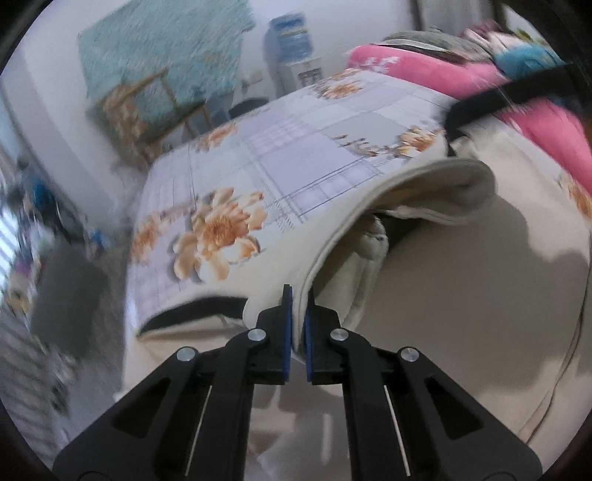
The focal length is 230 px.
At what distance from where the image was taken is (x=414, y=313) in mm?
121

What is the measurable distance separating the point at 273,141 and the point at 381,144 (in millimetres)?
158

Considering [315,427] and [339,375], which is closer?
[339,375]

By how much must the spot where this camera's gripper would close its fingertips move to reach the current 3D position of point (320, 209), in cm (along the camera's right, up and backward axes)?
(2.2, 5.9, -8.1)

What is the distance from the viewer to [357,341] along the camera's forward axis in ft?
0.234

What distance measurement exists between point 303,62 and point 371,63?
1.127 m

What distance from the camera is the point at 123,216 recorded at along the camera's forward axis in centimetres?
108.0

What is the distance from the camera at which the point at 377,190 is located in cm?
10.2

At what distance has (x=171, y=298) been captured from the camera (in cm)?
19.1

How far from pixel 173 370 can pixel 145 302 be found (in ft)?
0.616

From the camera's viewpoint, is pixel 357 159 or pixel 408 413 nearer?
pixel 408 413

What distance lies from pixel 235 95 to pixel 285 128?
1.535 metres

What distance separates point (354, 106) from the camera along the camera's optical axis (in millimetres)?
339

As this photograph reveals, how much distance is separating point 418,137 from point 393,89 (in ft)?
0.594

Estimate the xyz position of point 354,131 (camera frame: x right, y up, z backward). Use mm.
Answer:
(79, 143, -283)

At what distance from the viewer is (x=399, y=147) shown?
9.51 inches

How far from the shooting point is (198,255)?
0.215m

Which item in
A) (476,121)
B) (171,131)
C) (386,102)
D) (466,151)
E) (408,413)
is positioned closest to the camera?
(408,413)

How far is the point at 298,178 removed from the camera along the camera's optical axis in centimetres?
24.7

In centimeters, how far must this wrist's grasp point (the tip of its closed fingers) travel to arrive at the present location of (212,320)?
6.8

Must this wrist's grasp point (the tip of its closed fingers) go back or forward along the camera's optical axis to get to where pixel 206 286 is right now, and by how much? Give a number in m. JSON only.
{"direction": "forward", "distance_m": 0.059}

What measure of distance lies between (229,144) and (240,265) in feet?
0.845

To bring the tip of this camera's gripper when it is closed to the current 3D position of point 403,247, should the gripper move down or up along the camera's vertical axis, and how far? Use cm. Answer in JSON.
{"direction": "up", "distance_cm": 2.6}

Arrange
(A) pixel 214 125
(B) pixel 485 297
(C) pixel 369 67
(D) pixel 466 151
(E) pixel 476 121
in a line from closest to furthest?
(E) pixel 476 121 < (B) pixel 485 297 < (D) pixel 466 151 < (C) pixel 369 67 < (A) pixel 214 125

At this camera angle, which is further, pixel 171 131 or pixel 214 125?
pixel 214 125

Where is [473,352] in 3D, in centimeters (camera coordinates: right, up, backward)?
(10.5, -7.0, -9.1)

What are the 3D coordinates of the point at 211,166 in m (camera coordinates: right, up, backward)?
(-0.134, 0.107, -0.325)
